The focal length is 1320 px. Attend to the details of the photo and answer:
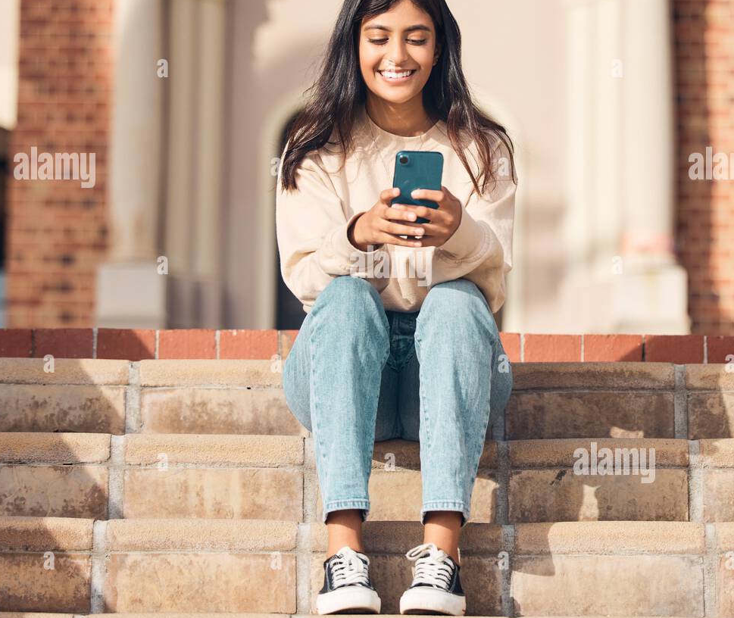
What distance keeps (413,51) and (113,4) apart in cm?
485

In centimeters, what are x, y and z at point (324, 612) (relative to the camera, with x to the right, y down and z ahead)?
(-7, 51, 224)

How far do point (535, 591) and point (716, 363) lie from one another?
1227mm

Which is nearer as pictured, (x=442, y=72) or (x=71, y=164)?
(x=442, y=72)

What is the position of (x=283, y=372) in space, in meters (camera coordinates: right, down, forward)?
(-0.17, 0.13, 2.67)

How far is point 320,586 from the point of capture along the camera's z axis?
241 cm

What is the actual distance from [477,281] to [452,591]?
64 centimetres

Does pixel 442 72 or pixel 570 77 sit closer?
pixel 442 72

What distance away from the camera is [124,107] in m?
7.06

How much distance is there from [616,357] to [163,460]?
4.88 feet

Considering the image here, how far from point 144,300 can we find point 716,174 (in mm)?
3144

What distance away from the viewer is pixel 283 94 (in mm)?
7448

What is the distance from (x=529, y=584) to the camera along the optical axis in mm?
2412

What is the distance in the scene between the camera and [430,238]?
2.45 metres

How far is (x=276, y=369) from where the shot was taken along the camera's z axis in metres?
2.98

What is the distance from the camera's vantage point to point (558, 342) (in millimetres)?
3697

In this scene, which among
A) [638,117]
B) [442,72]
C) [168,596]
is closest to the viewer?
[168,596]

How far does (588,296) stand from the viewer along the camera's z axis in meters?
7.07

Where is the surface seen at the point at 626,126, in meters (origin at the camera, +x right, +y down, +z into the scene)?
(1.38, -0.97, 7.02)

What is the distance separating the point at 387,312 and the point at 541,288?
186 inches

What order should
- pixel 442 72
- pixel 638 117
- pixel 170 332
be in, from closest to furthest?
pixel 442 72, pixel 170 332, pixel 638 117

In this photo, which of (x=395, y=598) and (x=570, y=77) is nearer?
(x=395, y=598)

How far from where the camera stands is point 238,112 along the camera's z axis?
7477 mm
